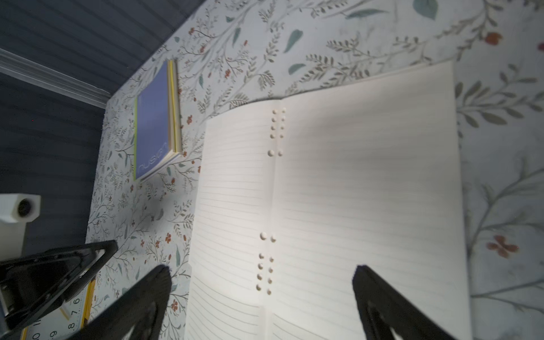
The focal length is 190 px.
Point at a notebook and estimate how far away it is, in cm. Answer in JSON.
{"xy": [329, 182], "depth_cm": 18.1}
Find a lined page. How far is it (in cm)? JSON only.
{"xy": [367, 189], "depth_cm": 16.3}
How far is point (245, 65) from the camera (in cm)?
29.4
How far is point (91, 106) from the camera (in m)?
0.67
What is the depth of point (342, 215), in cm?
16.9
